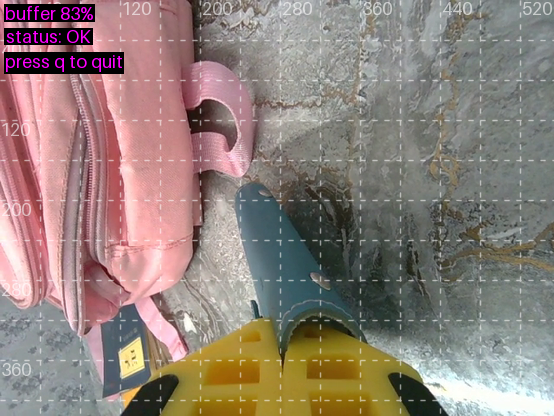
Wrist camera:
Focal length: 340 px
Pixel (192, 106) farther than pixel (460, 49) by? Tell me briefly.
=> Estimated 8.3 centimetres.
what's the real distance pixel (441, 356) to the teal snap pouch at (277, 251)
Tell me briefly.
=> My estimate is 8.0 centimetres.
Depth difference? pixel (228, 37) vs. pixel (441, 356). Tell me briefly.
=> by 6.2 centimetres
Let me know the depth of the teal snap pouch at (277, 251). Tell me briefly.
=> Depth: 10.5 centimetres.
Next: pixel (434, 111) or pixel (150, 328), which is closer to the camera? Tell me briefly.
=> Pixel (434, 111), by the look of it.
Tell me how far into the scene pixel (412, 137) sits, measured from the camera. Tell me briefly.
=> It's roughly 12.3 centimetres from the lens.
